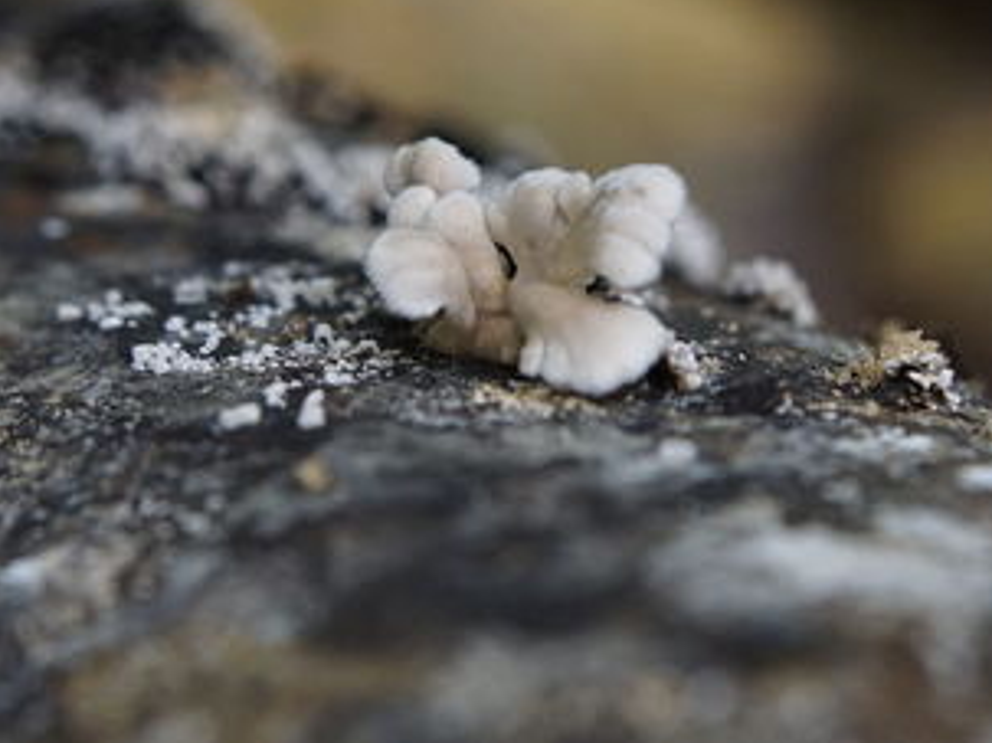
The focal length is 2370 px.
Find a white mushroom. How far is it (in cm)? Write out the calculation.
Pixel: (528, 263)
Opposite edges: (381, 234), (669, 332)
Size in pixels = √((669 - 381)² + (332 - 234)²) = 304 px
Physical size ≈ 2.0 cm
Depth = focal length × physical size / size in pixels = 2370 × 2.0 / 304 = 15.6 cm
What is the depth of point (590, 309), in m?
0.153
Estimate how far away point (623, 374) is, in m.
0.150
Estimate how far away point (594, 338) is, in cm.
15.1
